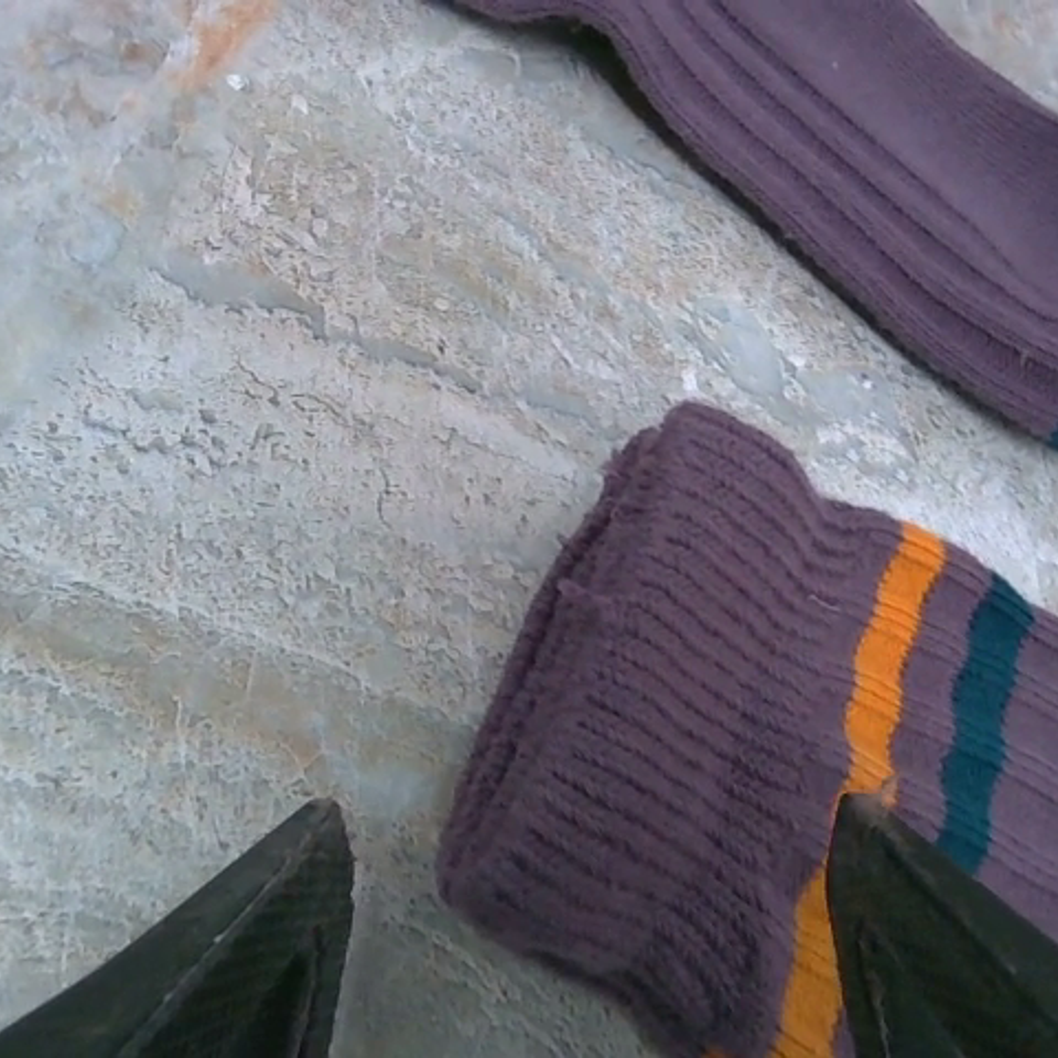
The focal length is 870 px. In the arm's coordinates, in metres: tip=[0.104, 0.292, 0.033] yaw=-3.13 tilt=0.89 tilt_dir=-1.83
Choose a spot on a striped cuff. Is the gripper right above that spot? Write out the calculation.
Striped cuff: at (587, 948)
Spot straight below the gripper: (591, 845)
Offset right in the picture ~ 0.001 m
Offset up in the picture ~ -0.011 m
Picture right, in the arm's axes = (cos(yaw), sin(yaw)) = (cos(-3.13), sin(-3.13)) = (-1.000, -0.012)
Picture up, in the arm's axes = (-sin(yaw), cos(yaw)) = (0.012, -1.000)
Move = offset right * picture right + offset up * picture up = 0.001 * (-1.000, -0.012) + (-0.011) * (0.012, -1.000) = (-0.001, 0.011) m
Target = tip + move = (0.104, 0.292) + (-0.001, 0.011) = (0.103, 0.303) m
Length of the move = sqrt((-0.001)**2 + 0.011**2) = 0.011 m
Lined up (within 0.02 m)? 0.011 < 0.02, so yes
